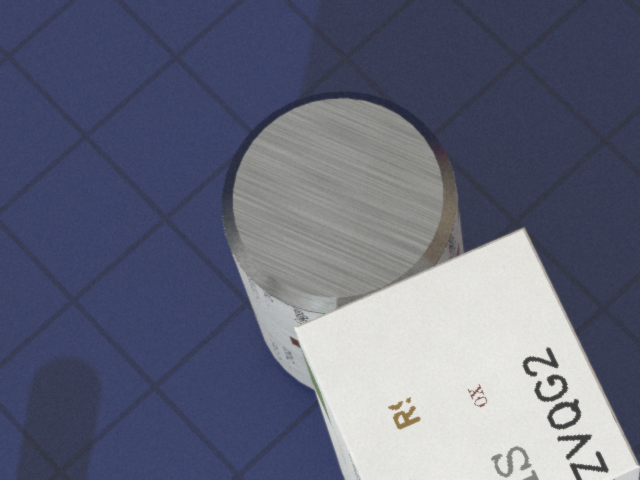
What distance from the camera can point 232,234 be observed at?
2.649 ft

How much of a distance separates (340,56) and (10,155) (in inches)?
4.93

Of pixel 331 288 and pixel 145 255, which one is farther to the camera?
pixel 145 255

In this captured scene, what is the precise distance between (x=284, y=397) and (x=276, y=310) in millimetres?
91

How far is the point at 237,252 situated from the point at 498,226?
0.141 meters

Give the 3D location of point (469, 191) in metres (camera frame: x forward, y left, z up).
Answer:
(0.920, -0.053, 0.017)

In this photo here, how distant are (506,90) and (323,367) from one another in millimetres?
239

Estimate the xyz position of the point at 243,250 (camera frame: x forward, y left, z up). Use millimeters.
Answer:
(804, 24, -3)

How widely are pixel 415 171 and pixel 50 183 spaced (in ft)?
0.592

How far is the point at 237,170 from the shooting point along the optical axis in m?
0.812

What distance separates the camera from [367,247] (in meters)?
0.800

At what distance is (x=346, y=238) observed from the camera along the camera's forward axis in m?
0.802

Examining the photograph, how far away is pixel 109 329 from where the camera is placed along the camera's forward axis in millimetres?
915

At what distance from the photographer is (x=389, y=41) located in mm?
941

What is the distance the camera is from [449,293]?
0.723 meters

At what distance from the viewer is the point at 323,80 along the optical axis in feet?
3.079

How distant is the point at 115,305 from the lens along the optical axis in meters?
0.918

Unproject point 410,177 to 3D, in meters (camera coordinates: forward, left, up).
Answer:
(0.806, -0.028, 0.019)

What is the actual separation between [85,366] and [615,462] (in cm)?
26.5

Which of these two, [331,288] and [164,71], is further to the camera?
[164,71]
